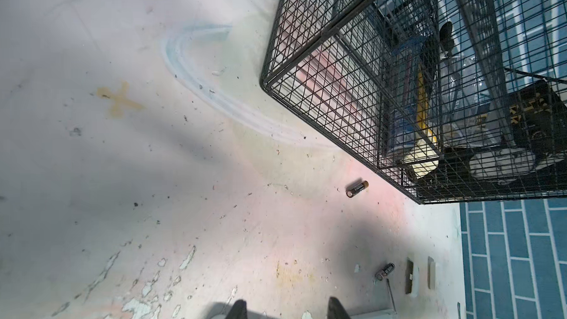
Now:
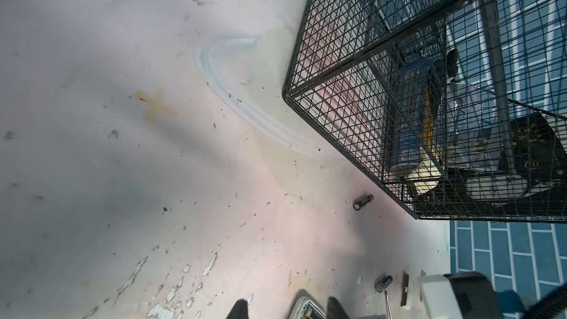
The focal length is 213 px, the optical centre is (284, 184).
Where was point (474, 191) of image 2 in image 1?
[475, 168]
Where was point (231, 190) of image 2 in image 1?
[207, 182]
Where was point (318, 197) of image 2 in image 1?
[306, 186]
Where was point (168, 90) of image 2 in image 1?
[132, 86]
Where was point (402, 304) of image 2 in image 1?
[407, 292]
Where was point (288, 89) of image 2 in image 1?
[265, 76]
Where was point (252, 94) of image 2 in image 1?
[226, 84]
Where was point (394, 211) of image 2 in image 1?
[393, 197]
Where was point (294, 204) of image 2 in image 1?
[279, 193]
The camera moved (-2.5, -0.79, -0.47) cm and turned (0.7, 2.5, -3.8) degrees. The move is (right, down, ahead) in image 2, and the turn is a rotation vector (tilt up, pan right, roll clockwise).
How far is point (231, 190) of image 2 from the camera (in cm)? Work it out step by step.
Same point in image 1: (207, 182)
Lens distortion: small
Without the rotation = (207, 182) rotated by (-0.7, -2.5, 3.8) degrees = (197, 179)
Parallax in x = 197 − 231 = -34 px
Pixels from centre = 197 − 284 = -87 px
Depth = (focal length × move right − pixels from centre × move ahead) / parallax = (213 × (-2.5) − (-87) × (-0.47)) / (-34) = (-532.5 − 40.89) / (-34) = -573.39 / (-34) = 16.9 cm
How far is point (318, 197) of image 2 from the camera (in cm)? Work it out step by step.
Same point in image 1: (306, 186)
Lens distortion: small
Without the rotation = (306, 186) rotated by (-0.7, -2.5, 3.8) degrees = (296, 190)
Parallax in x = 296 − 318 = -22 px
Pixels from centre = 296 − 284 = 12 px
Depth = (focal length × move right − pixels from centre × move ahead) / parallax = (213 × (-2.5) − 12 × (-0.47)) / (-22) = (-532.5 − (-5.64)) / (-22) = -526.86 / (-22) = 23.9 cm
